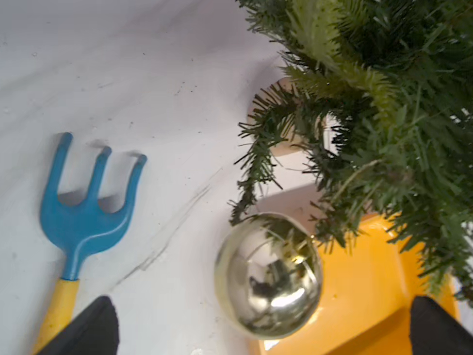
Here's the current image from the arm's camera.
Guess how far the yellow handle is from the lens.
Around 0.257 m
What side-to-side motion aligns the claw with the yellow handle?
0.169 m left
